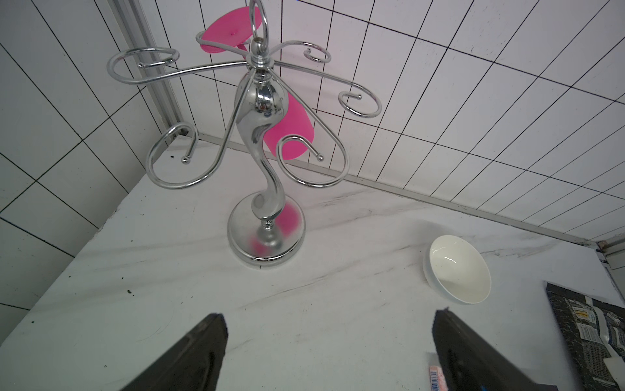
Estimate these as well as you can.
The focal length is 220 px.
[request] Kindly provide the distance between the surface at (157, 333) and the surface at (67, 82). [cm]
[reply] That's roughly 36.0 centimeters.
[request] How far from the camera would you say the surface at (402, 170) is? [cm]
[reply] Close to 54.1 centimeters.
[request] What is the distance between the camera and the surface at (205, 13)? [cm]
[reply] Roughly 35.8 centimeters.
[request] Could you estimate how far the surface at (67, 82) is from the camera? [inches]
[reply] Roughly 12.3 inches.
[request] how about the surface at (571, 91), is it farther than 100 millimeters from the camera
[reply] yes
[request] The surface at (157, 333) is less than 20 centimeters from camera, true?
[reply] no
